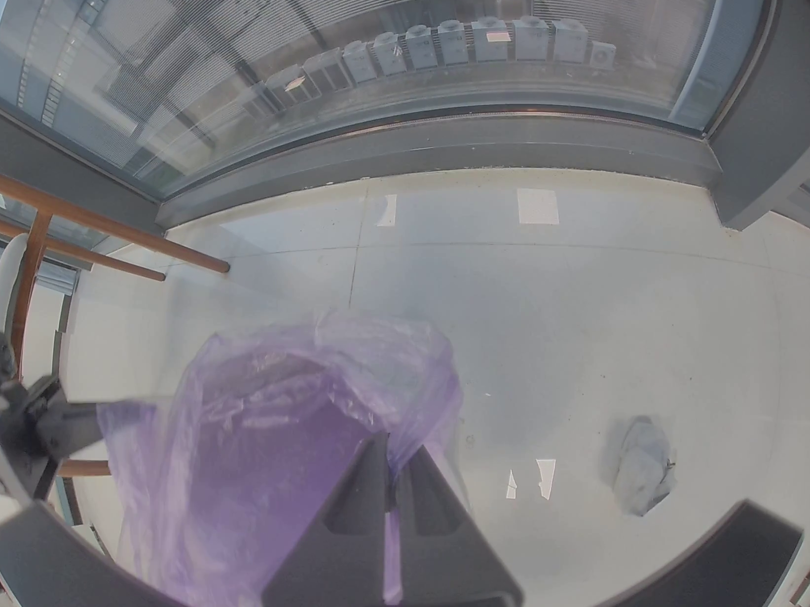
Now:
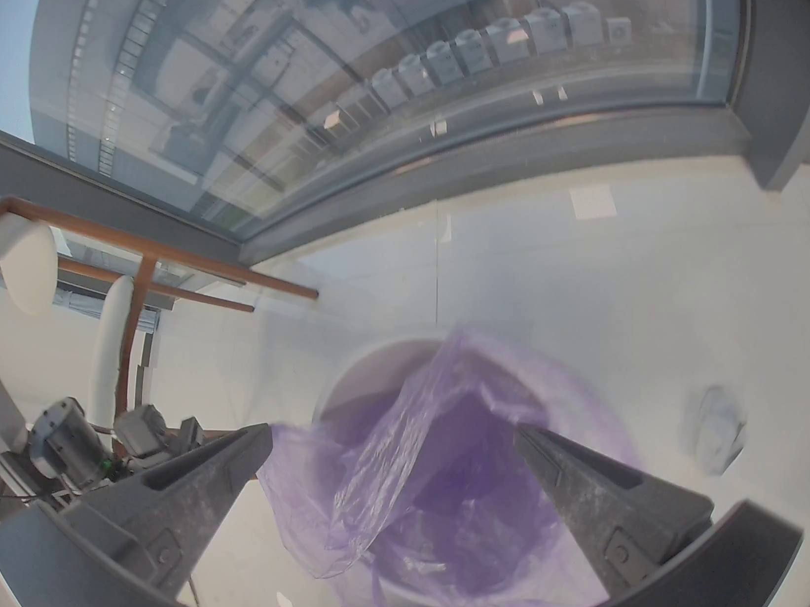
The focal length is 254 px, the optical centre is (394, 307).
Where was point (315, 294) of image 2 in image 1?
[226, 268]
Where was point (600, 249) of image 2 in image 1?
[538, 256]
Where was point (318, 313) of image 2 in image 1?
[229, 289]
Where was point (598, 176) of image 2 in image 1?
[549, 179]
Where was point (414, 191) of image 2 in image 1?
[347, 163]
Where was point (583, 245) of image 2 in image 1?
[520, 249]
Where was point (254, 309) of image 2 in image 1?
[165, 277]
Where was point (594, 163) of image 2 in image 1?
[548, 165]
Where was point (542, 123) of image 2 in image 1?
[501, 111]
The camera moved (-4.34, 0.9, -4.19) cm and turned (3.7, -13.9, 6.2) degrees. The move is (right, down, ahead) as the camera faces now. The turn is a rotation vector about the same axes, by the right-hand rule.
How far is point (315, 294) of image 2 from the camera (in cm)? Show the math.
Match in image 1: (226, 268)
Lens distortion: too large to triangulate
Estimated depth: about 58.8 cm
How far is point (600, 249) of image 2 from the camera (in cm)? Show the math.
Match in image 1: (538, 256)
Lens distortion: too large to triangulate
Estimated depth: about 30.2 cm
